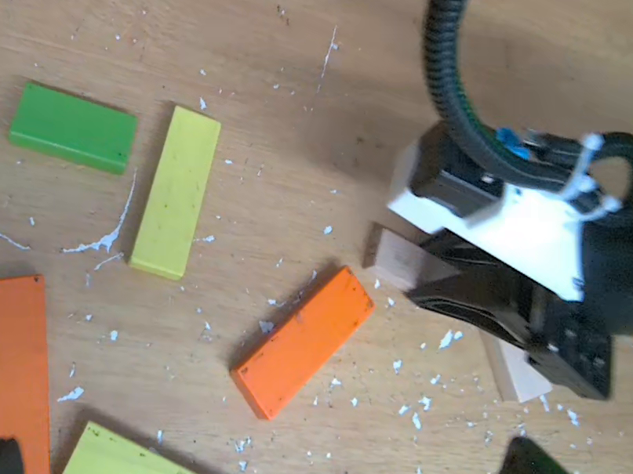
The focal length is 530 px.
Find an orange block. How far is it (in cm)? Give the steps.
Location: (315, 332)
Opposite edges: (247, 399), (363, 290)
Span in the image = sqrt((363 - 247)^2 + (399 - 290)^2) = 159 px
Real span: about 8.7 cm
Distance = focal length * real span / span in the image = 530 * 8.7 / 159 = 29.0 cm
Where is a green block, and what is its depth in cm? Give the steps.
Location: (64, 127)
Opposite edges: (16, 110), (131, 149)
Span in the image = sqrt((131 - 16)^2 + (149 - 110)^2) = 121 px
Real span: about 6.0 cm
Distance = focal length * real span / span in the image = 530 * 6.0 / 121 = 26.3 cm
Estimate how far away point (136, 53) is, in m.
0.319
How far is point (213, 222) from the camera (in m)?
0.302
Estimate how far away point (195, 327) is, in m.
0.280
